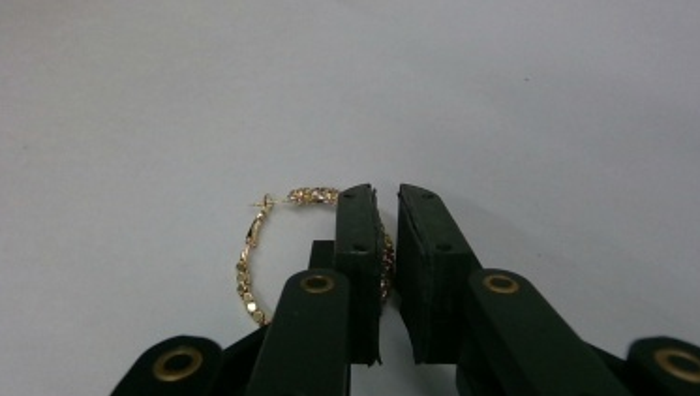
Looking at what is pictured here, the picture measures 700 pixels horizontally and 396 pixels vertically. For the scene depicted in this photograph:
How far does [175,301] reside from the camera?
0.113m

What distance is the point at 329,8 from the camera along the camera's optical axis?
16.0 centimetres

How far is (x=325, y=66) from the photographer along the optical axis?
0.146 m

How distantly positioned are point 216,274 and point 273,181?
0.032 m

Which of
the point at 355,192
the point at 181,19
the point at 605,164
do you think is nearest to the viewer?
the point at 355,192

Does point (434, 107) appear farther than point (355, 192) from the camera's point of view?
Yes

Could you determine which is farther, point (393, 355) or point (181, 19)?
point (181, 19)

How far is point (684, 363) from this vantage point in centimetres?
5.5

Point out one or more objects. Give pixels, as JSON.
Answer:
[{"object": "gold hoop earring", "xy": [244, 278]}]

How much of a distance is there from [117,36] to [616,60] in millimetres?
187

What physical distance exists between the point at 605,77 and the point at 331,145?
3.71 inches

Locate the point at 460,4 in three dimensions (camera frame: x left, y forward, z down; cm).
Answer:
(-4.3, 15.5, -7.4)

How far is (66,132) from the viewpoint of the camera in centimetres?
14.2

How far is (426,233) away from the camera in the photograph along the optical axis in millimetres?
78

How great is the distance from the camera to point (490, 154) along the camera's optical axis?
0.125 m

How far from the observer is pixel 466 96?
136 millimetres

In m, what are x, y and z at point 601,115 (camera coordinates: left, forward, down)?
(-0.080, 0.129, -0.026)
